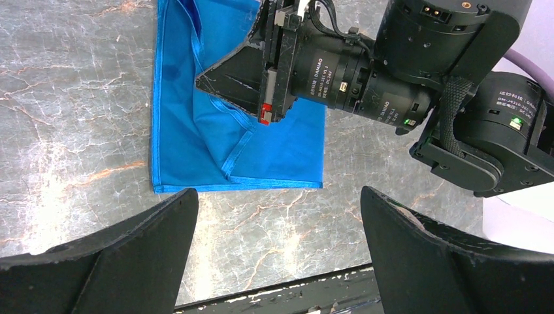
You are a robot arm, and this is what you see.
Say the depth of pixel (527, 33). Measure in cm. 68.6 centimetres
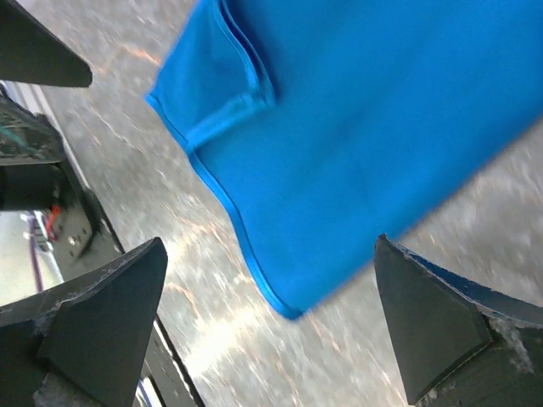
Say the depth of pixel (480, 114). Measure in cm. 18.1 centimetres
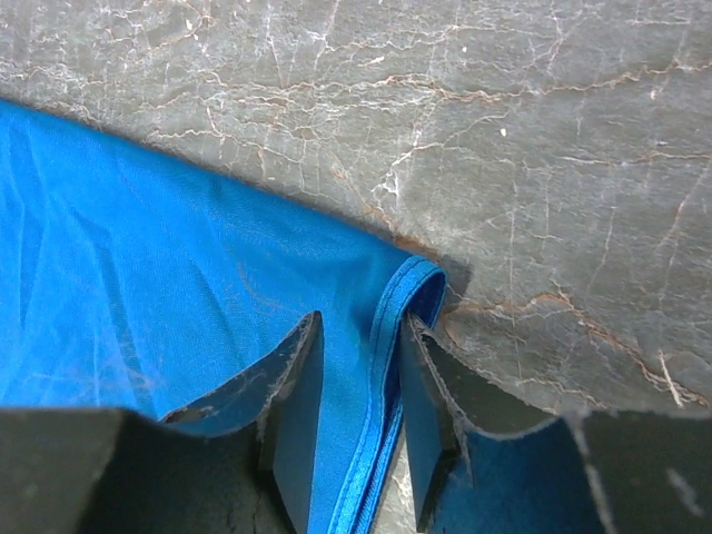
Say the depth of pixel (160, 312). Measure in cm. 21.5 centimetres
